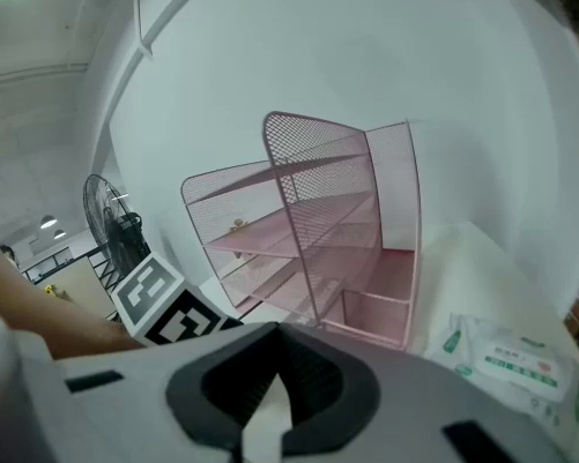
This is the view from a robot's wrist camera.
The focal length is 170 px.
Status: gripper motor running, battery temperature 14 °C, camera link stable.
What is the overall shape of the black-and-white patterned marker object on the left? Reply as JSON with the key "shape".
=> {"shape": "cube"}
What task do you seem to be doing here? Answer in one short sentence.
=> I seem to be reaching toward a pink mesh rack on a white surface, perhaps to organize items.
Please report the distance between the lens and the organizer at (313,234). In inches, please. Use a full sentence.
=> The distance between the camera and the organizer at (313,234) comes out to 6.6 inches.
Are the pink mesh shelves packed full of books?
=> No, they're mostly empty.
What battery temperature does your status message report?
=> 14 °C
